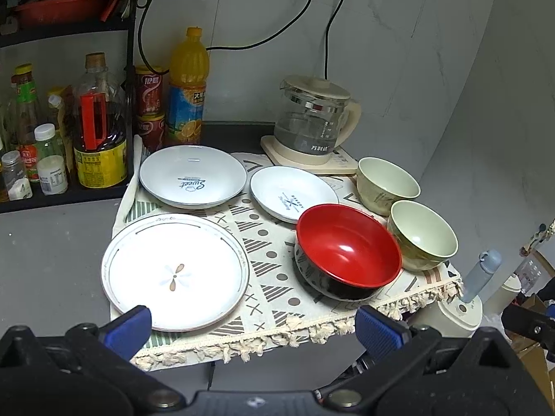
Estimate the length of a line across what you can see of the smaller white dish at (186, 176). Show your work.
True size ≈ 19.8 cm
Opposite edges: (139, 173), (245, 181)
Size in pixels = √((245 - 139)² + (181 - 173)²) = 106 px
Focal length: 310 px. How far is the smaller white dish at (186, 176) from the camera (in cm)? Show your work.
Depth = focal length × true size / size in pixels = 310 × 19.8 / 106 = 57.9 cm
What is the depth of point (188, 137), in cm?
62.3
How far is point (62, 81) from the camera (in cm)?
48.9
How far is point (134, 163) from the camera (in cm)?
50.8
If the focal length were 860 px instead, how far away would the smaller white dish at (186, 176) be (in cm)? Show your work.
Depth = focal length × true size / size in pixels = 860 × 19.8 / 106 = 160.6 cm
